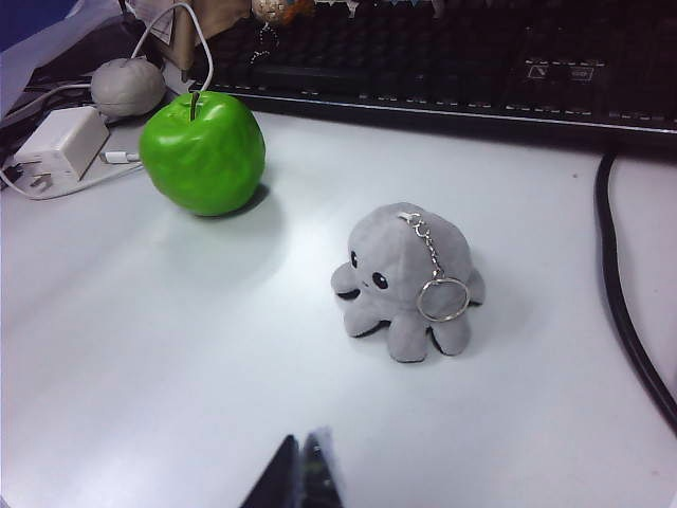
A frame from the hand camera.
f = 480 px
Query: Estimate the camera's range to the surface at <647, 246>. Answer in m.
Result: 0.272
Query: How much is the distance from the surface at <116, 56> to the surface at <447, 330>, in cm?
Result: 48.1
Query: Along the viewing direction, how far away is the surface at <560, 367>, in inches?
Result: 9.0
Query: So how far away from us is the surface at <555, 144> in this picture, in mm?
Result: 346
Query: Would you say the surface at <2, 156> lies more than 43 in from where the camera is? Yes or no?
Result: no
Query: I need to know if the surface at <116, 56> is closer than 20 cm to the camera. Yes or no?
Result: no
